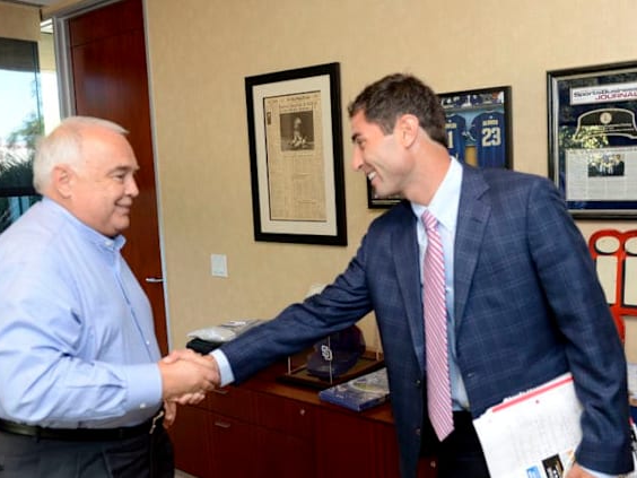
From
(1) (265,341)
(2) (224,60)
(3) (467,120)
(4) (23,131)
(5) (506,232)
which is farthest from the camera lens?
(4) (23,131)

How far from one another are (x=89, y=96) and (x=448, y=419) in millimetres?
3312

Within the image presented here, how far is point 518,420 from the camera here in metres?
1.42

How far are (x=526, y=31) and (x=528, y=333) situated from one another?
4.04ft

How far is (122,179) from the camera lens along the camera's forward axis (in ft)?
5.52

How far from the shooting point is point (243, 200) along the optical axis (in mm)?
3219

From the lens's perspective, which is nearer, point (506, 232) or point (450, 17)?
point (506, 232)

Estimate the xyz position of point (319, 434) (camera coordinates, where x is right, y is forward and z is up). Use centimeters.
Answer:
(0, 235, -73)

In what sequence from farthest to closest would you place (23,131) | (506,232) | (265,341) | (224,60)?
(23,131) → (224,60) → (265,341) → (506,232)

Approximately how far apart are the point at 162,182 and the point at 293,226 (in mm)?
1017

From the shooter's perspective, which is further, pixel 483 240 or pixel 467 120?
pixel 467 120

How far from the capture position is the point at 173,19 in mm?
3388

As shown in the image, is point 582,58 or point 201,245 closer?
point 582,58

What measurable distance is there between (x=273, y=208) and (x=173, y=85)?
0.97 meters

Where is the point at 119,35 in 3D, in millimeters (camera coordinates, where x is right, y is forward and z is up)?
(-1161, 3727, 1186)

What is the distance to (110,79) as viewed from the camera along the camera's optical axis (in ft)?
12.7

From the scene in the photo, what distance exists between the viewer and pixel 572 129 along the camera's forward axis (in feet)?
6.95

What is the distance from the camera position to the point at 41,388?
1.37 metres

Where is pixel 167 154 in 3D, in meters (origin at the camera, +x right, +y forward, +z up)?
(-0.84, 3.56, 0.47)

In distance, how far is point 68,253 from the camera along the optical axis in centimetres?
156

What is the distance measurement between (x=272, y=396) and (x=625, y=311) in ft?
4.39

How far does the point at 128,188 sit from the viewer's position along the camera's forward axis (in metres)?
1.71

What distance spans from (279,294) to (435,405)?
163 centimetres
